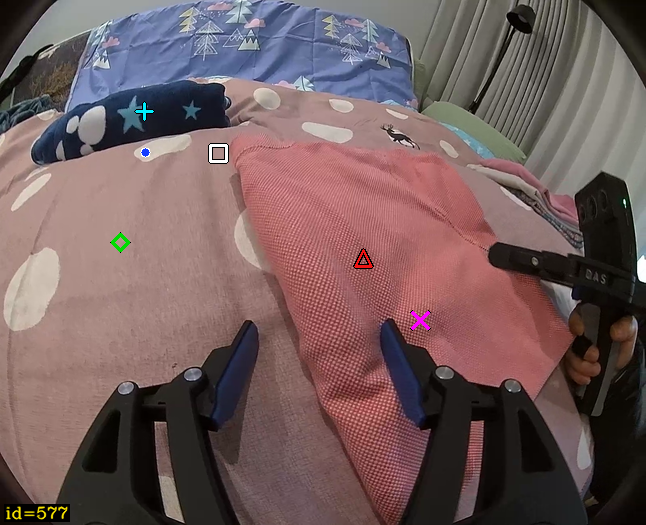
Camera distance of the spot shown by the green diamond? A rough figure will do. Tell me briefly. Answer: 12 centimetres, roughly.
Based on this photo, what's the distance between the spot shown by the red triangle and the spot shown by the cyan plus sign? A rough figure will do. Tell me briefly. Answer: Just about 36 centimetres.
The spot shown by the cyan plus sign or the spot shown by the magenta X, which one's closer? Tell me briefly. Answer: Going with the spot shown by the magenta X.
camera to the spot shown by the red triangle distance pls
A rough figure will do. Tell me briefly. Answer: Depth: 13 centimetres.
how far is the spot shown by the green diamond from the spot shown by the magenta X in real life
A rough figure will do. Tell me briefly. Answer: 18 centimetres
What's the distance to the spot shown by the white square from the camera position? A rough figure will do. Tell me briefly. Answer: Maybe 20 centimetres.
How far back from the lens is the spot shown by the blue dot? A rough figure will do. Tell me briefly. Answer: Maybe 20 centimetres.
